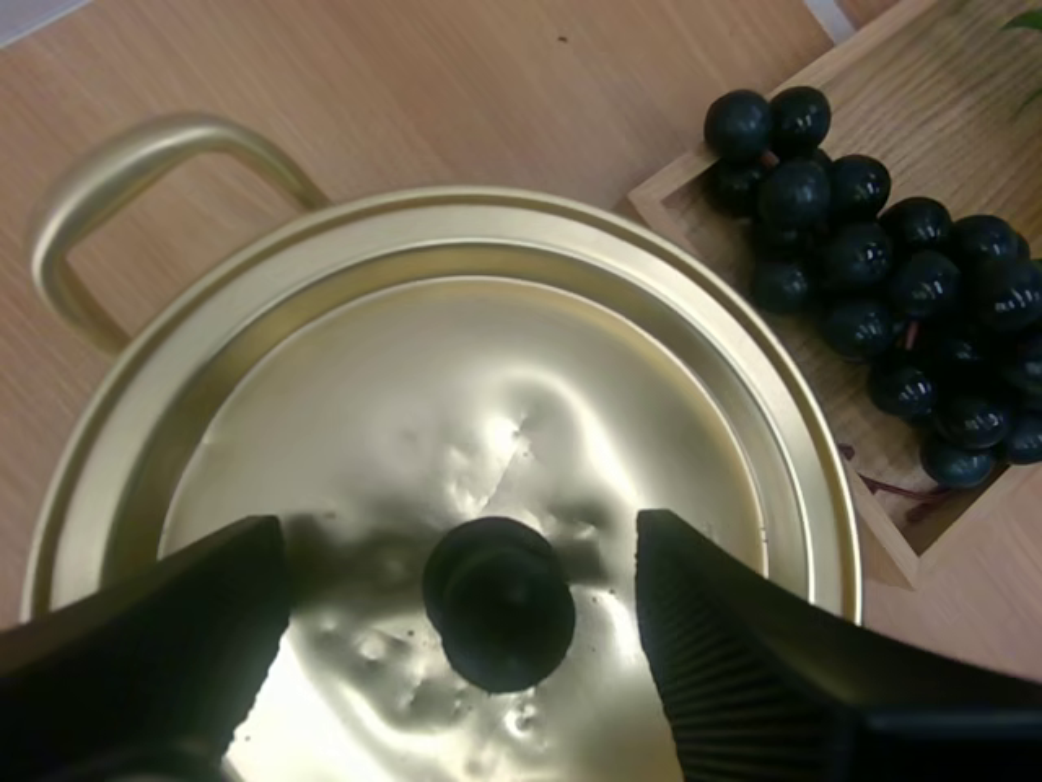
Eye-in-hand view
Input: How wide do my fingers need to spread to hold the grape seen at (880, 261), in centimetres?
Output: Edge to edge, the grape seen at (880, 261) spans 2 cm.
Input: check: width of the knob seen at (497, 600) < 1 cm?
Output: No.
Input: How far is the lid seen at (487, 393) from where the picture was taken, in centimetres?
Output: The range from the camera to the lid seen at (487, 393) is 14 cm.
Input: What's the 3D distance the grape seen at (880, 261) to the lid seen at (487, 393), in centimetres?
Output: Measured in 3D, the distance from the grape seen at (880, 261) to the lid seen at (487, 393) is 13 cm.
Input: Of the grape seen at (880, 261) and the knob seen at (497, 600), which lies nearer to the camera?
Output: Depth-wise, of the grape seen at (880, 261) and the knob seen at (497, 600), the nearer is the knob.
